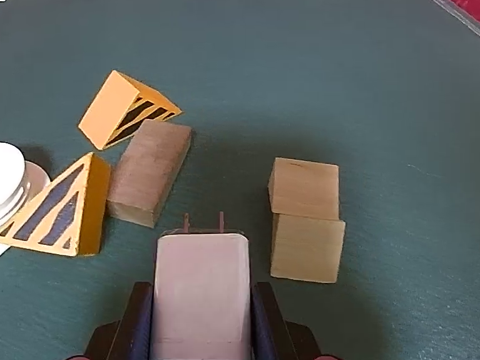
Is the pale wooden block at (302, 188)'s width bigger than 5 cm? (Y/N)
N
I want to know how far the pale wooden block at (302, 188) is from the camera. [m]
0.165 m or so.
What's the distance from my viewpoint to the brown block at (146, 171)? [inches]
7.2 in from the camera.
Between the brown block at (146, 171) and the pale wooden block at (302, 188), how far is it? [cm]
About 7.3 cm apart.
